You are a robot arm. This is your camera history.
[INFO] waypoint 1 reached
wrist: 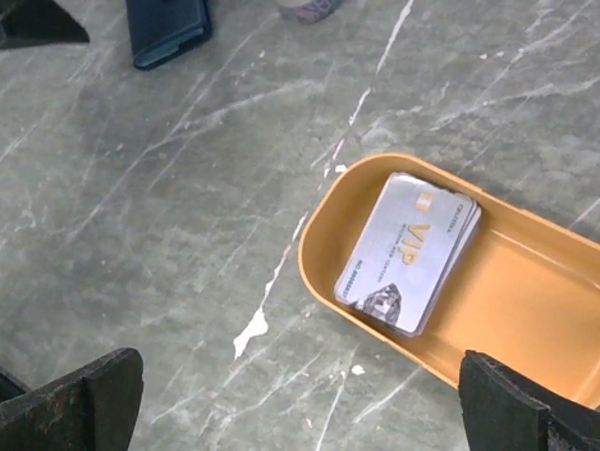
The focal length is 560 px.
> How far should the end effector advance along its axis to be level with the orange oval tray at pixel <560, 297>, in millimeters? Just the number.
124
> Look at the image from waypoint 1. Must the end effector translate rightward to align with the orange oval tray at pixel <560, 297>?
yes
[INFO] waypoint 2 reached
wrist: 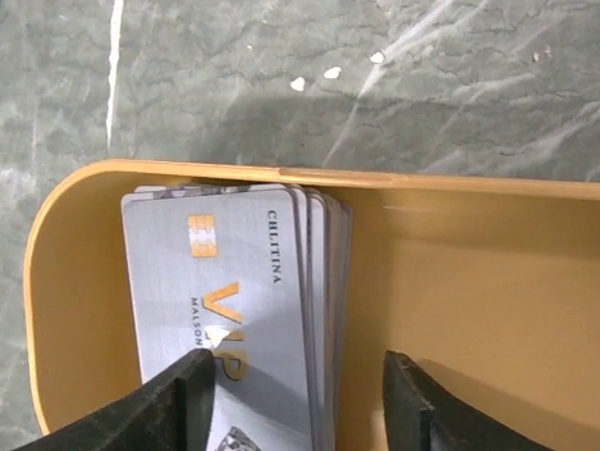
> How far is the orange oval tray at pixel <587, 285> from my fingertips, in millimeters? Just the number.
75
